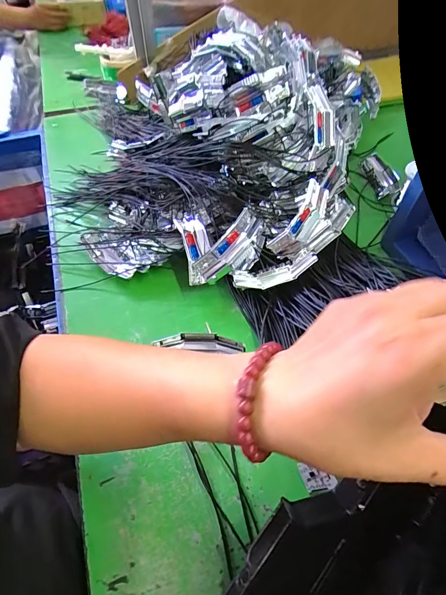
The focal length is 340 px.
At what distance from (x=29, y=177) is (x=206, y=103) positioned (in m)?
0.573

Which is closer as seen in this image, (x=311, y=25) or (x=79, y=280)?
(x=79, y=280)

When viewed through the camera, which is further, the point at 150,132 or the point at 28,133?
the point at 28,133

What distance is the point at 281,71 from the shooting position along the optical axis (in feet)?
1.398

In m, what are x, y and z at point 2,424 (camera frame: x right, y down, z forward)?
(-0.143, 0.082, 0.219)

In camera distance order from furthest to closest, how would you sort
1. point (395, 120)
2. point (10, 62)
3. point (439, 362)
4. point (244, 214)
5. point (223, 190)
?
point (10, 62) → point (395, 120) → point (223, 190) → point (244, 214) → point (439, 362)

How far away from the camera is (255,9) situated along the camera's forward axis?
0.637 metres

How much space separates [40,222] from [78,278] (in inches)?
20.95

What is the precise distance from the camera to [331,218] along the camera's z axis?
42.7 cm

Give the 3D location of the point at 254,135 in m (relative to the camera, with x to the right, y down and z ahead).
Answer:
(0.038, -0.195, 0.410)

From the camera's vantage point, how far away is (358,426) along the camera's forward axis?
144 millimetres

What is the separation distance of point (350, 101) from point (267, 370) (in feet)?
1.812

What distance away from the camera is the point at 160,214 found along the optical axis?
18.59 inches

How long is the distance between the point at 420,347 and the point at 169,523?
261mm

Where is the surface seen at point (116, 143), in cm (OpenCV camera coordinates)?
(-18.1, -26.2, 57.6)

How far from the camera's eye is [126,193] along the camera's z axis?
1.596ft

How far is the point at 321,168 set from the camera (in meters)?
0.420

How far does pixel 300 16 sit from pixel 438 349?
0.834 m

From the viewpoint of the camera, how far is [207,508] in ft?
0.972

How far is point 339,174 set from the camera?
0.424 meters

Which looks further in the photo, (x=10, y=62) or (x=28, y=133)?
(x=10, y=62)

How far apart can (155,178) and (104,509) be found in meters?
0.395

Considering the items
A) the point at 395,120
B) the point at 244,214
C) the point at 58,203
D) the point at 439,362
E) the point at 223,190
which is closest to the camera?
the point at 439,362
